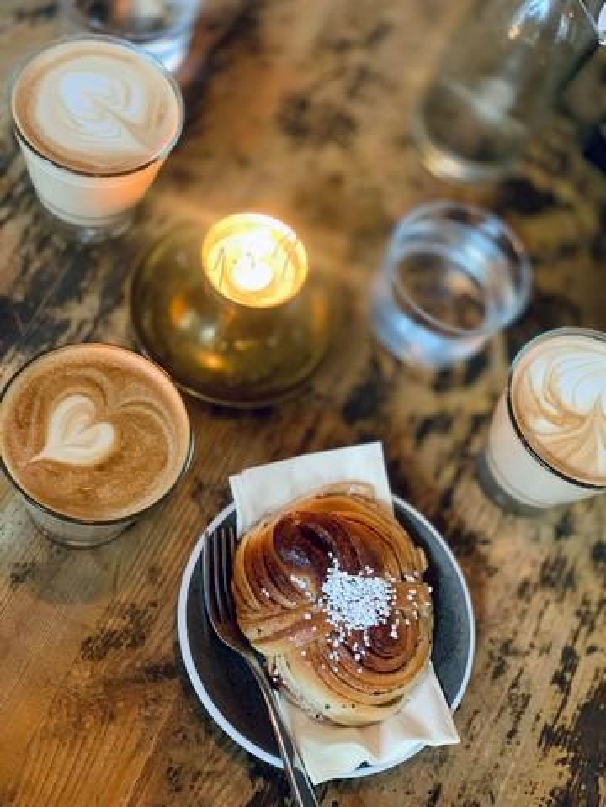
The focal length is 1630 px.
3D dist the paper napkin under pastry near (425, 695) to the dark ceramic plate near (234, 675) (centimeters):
9
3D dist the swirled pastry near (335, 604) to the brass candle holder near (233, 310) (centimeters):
18
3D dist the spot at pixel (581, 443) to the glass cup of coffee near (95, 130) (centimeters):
30
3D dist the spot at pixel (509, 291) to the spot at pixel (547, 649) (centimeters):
22
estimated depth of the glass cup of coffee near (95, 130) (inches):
33
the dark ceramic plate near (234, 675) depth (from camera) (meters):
0.80
